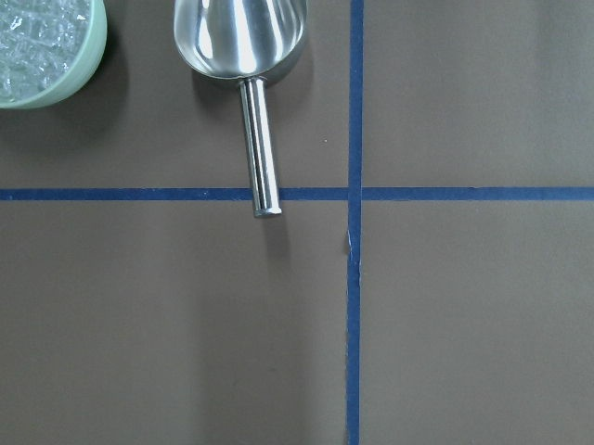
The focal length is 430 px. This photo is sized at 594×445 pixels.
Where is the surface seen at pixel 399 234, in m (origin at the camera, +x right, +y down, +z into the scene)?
(0.077, 0.010, 0.326)

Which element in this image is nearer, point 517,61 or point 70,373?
point 517,61

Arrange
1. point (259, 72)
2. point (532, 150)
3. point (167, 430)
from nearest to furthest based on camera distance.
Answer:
point (259, 72), point (532, 150), point (167, 430)

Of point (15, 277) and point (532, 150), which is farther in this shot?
point (15, 277)

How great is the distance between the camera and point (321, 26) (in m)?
0.332

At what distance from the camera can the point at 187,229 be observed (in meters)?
0.344

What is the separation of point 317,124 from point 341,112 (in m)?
0.020

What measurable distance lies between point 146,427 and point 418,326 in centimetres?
23.2

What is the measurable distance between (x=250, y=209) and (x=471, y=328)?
0.624ft

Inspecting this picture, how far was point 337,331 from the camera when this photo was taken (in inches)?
13.01

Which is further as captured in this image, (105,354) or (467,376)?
(105,354)

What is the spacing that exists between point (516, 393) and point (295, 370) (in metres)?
0.165

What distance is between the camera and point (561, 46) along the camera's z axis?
1.028 feet

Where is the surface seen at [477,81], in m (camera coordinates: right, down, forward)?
(0.134, -0.105, 0.320)

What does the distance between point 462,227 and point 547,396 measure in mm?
138

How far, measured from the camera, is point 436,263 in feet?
1.059

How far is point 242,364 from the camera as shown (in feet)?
1.110

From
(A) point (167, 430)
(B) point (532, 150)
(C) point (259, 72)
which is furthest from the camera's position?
(A) point (167, 430)

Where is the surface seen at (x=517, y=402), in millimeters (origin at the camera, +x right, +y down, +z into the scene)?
(162, 134, 316)

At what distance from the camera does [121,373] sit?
0.349 m

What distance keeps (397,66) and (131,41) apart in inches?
8.44

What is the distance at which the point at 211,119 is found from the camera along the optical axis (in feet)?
1.121

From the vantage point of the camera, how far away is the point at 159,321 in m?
0.346
